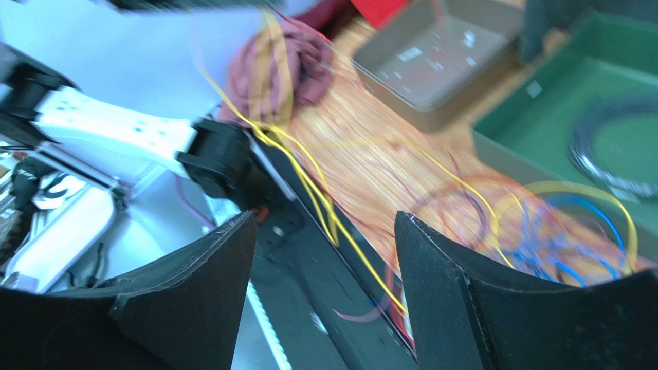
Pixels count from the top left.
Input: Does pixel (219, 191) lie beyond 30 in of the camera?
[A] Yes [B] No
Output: B
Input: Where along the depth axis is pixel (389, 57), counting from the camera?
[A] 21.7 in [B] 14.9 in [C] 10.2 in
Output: A
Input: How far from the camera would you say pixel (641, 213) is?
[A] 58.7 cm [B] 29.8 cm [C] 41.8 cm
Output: B
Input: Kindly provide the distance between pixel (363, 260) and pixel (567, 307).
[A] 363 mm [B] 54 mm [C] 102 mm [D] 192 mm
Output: A
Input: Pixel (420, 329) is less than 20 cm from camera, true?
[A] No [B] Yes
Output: B
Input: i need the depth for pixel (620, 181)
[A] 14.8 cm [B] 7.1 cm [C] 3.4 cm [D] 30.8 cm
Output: D
